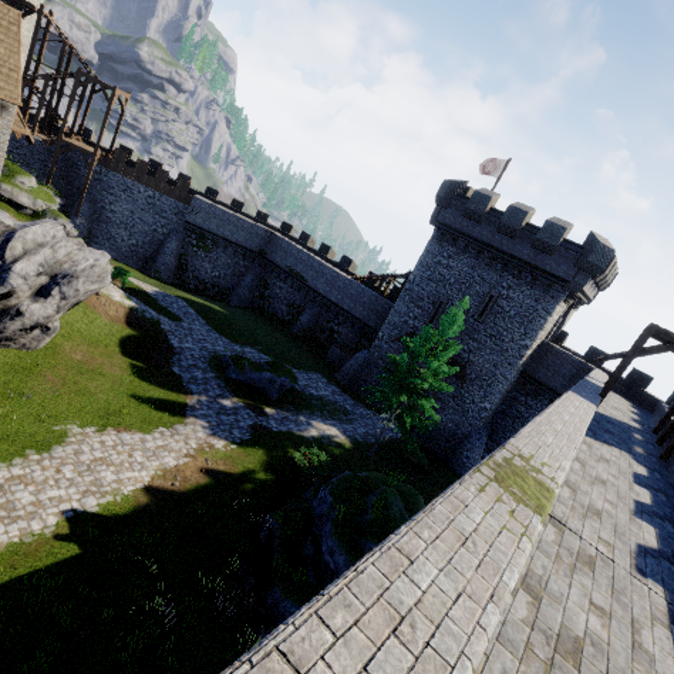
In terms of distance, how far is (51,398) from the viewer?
59.9 feet

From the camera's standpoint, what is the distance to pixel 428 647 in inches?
117

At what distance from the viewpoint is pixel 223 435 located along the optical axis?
22073 millimetres

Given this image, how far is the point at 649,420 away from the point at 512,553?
27793 mm

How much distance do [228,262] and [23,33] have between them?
2687cm

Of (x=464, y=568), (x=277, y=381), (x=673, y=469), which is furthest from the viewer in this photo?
(x=277, y=381)

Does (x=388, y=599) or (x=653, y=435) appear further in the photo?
(x=653, y=435)

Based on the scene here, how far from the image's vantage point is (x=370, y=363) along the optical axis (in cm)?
3562

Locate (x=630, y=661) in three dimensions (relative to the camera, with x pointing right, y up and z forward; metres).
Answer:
(3.53, -3.91, 5.58)

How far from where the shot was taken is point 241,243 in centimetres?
4517

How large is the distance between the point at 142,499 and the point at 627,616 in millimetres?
14974

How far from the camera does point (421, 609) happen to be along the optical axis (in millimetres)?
3251

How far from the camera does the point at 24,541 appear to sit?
1292cm

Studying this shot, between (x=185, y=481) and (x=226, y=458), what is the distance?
2771mm

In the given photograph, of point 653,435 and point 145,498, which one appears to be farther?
point 653,435

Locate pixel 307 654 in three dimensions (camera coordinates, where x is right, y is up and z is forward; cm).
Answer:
(-16, -176, 253)

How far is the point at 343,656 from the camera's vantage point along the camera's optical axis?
2623 millimetres

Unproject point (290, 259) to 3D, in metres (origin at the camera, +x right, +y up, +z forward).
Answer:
(-4.50, 7.54, 43.88)

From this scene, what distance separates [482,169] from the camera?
124 feet

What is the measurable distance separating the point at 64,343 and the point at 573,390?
2205 centimetres

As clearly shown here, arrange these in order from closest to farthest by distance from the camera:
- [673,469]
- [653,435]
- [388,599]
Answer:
[388,599] → [673,469] → [653,435]

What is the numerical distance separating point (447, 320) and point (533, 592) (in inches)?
738

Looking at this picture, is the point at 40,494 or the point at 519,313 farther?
the point at 519,313
